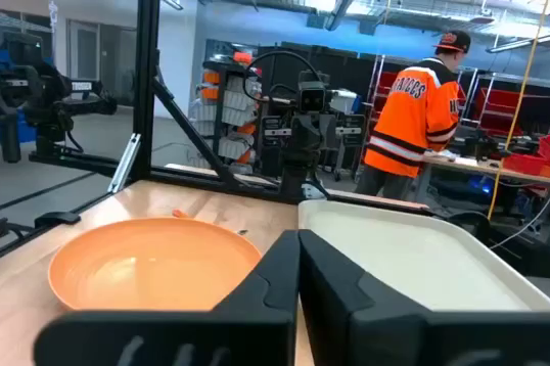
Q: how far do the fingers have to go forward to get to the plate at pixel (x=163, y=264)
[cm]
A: 27.0 cm
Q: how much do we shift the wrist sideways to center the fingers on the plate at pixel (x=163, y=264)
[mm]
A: 142 mm left
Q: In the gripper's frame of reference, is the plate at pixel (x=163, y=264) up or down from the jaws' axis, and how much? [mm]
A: 191 mm down
